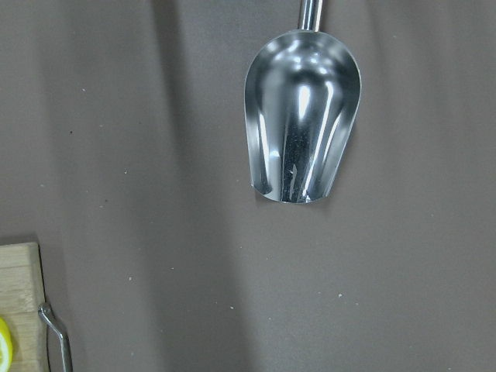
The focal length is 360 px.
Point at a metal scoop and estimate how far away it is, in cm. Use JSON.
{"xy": [303, 124], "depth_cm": 30.9}
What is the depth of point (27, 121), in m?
0.35
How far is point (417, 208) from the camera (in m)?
0.33
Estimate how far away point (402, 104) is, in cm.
33.2
